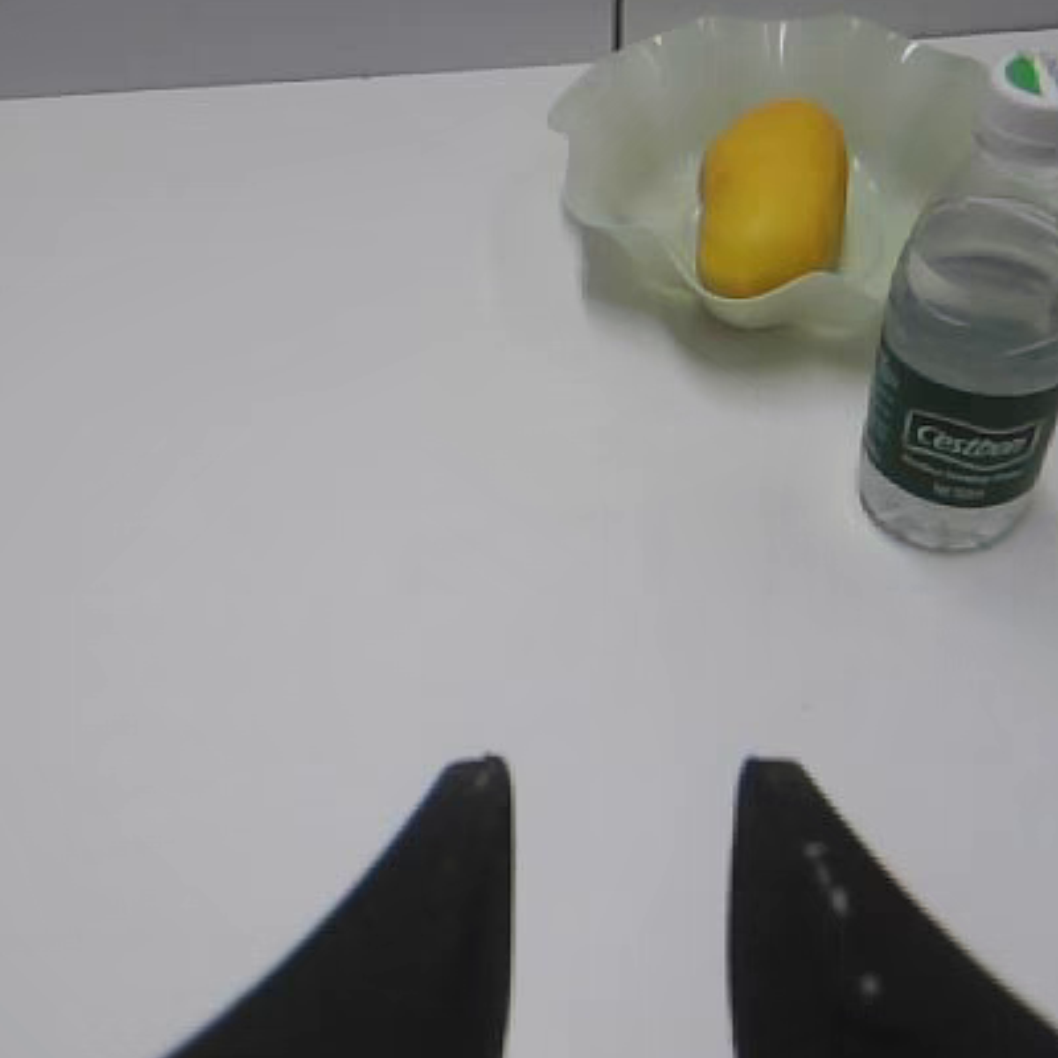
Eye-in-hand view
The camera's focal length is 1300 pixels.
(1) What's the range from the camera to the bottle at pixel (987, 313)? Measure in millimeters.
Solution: Around 386 mm.
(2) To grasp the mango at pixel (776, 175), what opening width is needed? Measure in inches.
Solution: Around 2.3 in.
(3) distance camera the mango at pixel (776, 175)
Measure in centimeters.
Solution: Around 52.7 cm.
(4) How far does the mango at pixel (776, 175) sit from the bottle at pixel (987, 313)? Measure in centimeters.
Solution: Around 16.6 cm.
